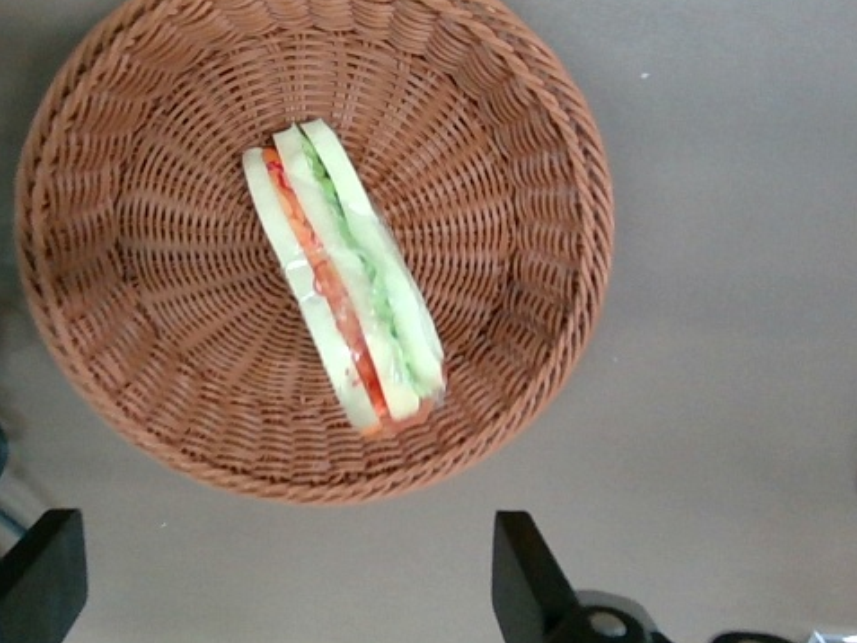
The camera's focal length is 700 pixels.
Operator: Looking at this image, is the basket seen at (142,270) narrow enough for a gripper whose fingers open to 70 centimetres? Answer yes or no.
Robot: Yes.
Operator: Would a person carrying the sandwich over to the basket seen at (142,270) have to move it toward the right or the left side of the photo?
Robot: Left.
